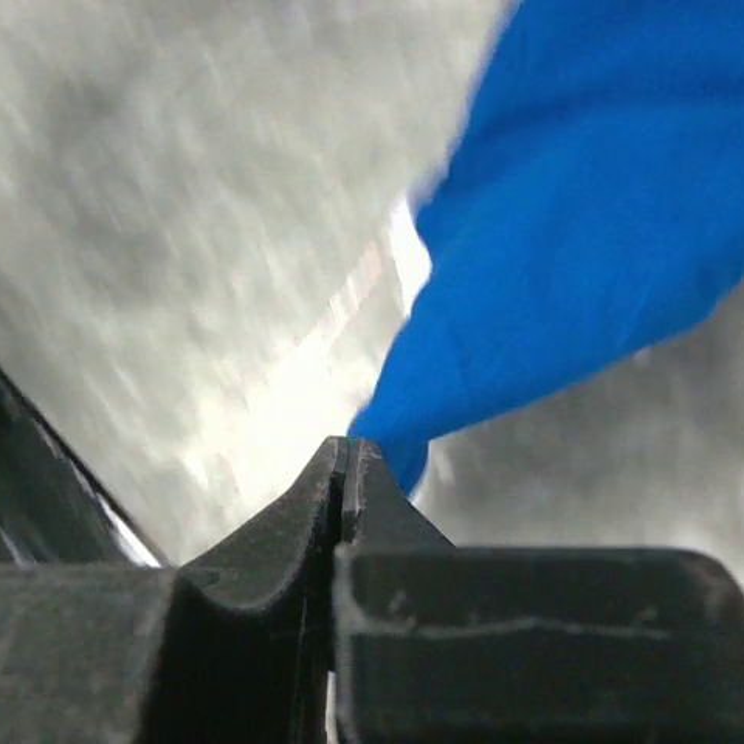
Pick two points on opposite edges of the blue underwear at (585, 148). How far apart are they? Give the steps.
Actual span: about 13.2 cm
Endpoints: (489, 56), (731, 288)
Span in the image = sqrt((731 - 489)^2 + (288 - 56)^2) = 335 px
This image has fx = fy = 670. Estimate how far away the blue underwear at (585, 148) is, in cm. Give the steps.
Distance = focal length * actual span / span in the image = 670 * 13.2 / 335 = 26.4 cm
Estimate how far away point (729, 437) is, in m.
0.251
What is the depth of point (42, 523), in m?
0.380
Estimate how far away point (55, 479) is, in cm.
38.0
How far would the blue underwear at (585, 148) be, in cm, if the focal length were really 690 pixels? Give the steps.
Distance = focal length * actual span / span in the image = 690 * 13.2 / 335 = 27.2 cm
